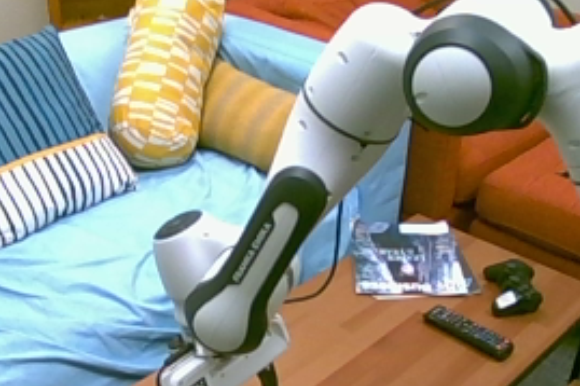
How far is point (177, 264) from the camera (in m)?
1.039
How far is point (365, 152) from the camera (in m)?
0.866
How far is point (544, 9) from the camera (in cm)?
77.6
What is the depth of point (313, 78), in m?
0.859
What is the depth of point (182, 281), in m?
1.049
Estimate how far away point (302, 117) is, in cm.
87.0
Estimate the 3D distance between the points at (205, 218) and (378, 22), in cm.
34.2
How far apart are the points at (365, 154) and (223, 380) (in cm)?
40.6
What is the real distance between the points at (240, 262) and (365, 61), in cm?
24.7
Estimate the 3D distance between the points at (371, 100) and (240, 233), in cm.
27.4
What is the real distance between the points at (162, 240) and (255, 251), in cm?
17.3
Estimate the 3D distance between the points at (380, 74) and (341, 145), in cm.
8.3
